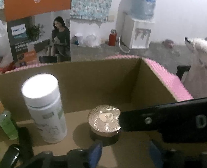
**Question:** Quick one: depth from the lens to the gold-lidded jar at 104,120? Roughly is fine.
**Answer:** 9 inches

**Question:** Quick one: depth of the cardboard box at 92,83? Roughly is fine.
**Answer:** 11 inches

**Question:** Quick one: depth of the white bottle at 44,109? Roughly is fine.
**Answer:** 7 inches

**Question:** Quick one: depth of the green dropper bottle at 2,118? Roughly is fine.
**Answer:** 8 inches

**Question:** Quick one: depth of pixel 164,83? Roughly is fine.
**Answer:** 8 inches

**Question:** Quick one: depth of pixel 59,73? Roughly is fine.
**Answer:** 10 inches

